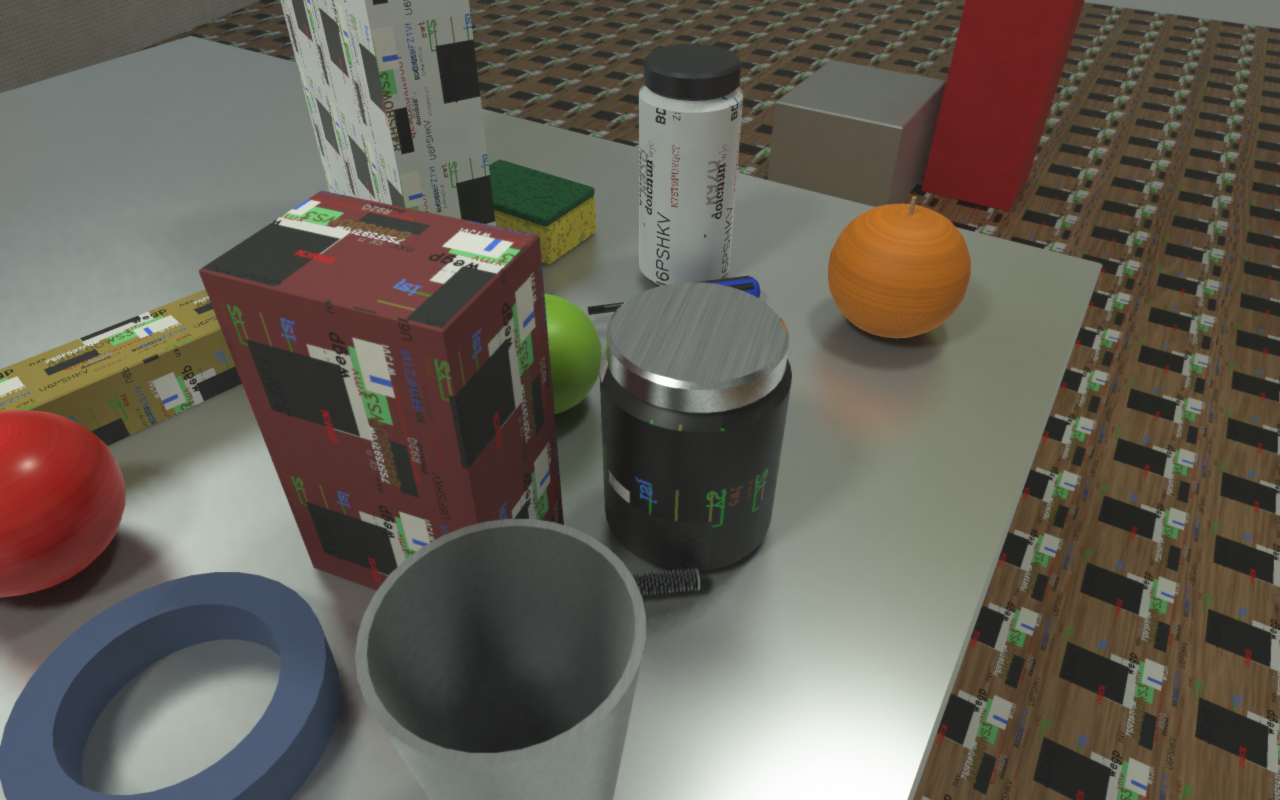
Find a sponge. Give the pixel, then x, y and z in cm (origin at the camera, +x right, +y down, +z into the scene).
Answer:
(542, 207), at (-6.6, -13.1, 57.0)

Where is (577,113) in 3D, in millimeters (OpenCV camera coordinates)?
(-216, -992, 2906)

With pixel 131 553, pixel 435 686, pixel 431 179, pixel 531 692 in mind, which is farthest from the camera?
pixel 431 179

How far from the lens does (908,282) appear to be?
0.465 m

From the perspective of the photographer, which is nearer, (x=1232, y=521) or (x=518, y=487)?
(x=518, y=487)

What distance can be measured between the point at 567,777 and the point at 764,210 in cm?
50.2

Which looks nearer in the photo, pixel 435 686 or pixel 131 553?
pixel 435 686

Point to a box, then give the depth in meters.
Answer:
[393,375], 0.273 meters

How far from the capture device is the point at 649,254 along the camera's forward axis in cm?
54.4

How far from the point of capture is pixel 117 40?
10.904ft

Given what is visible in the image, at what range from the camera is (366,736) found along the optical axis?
1.040 feet

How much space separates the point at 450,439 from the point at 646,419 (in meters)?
0.077

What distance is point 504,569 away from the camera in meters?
0.268

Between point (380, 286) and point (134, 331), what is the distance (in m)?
0.262

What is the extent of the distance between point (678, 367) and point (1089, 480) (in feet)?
4.859

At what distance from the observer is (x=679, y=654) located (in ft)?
1.130

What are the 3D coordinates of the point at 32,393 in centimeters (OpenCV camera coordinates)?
(-29.8, -0.3, 41.2)

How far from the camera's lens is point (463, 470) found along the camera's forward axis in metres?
0.290

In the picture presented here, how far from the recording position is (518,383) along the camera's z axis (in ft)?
1.018
